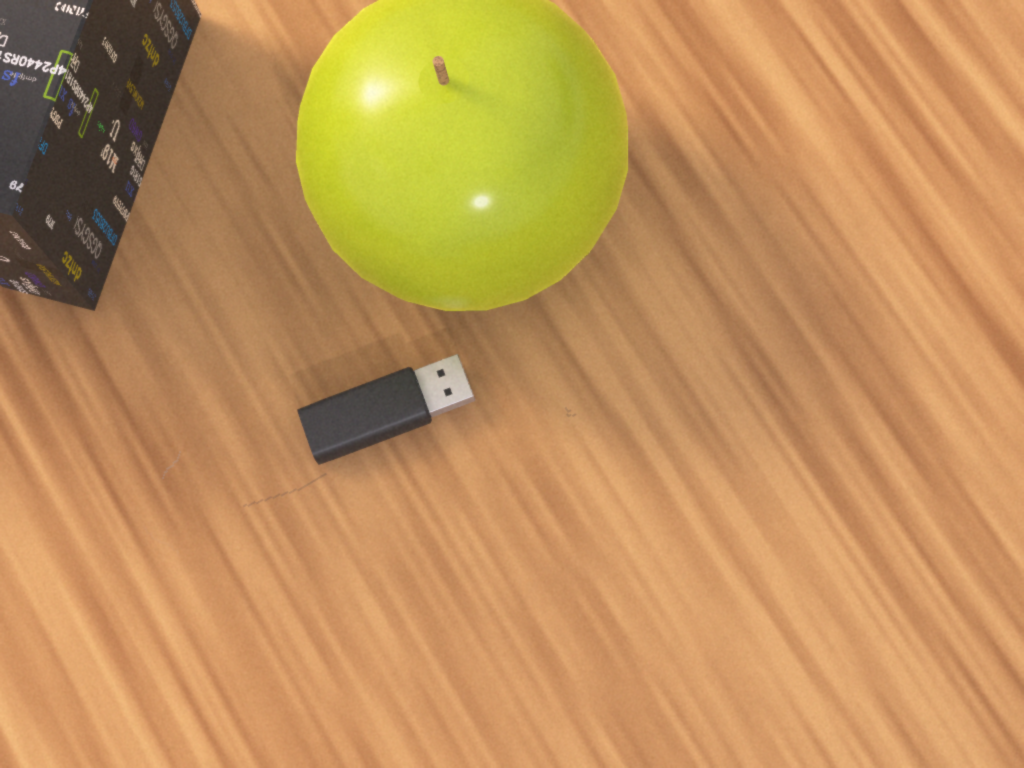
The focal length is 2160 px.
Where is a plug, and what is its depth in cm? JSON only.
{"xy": [383, 408], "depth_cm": 53.6}
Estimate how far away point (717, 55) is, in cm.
56.6
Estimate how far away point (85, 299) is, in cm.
55.2
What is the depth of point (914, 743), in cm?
51.0
